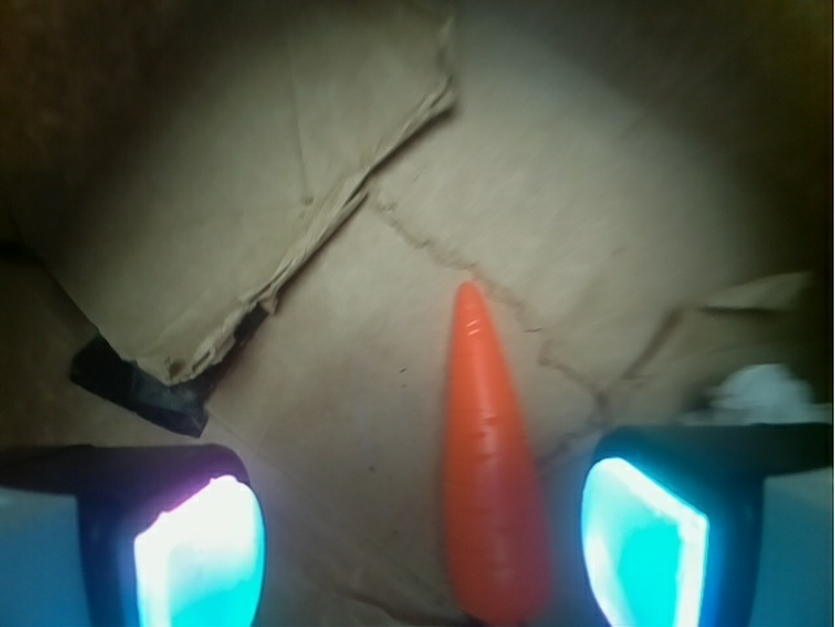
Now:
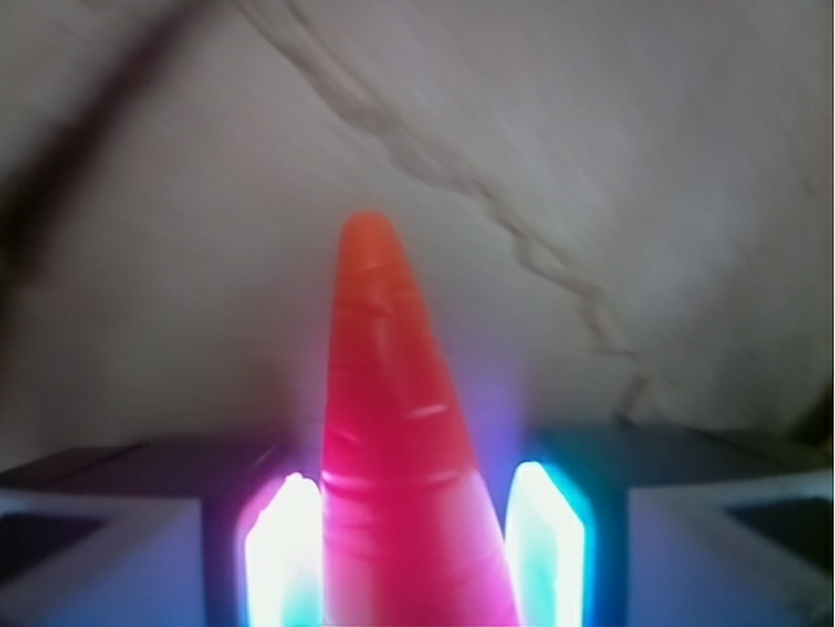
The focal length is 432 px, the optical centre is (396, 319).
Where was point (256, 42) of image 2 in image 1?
[367, 203]
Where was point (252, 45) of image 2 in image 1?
[365, 204]
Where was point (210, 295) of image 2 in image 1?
[346, 314]
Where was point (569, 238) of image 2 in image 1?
[509, 285]
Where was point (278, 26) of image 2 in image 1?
[376, 197]
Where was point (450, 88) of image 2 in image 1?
[452, 220]
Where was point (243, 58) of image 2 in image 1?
[361, 210]
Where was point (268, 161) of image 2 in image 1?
[372, 255]
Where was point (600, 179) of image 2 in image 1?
[523, 258]
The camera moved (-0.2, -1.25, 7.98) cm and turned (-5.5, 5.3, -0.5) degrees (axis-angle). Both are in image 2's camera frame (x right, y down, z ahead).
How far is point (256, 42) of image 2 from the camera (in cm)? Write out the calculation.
Same point in image 1: (367, 203)
Lens distortion: too large to triangulate
Estimated depth ≈ 6.2 cm
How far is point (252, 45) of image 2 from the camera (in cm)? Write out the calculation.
Same point in image 1: (365, 204)
Lens distortion: too large to triangulate
Estimated depth ≈ 6.2 cm
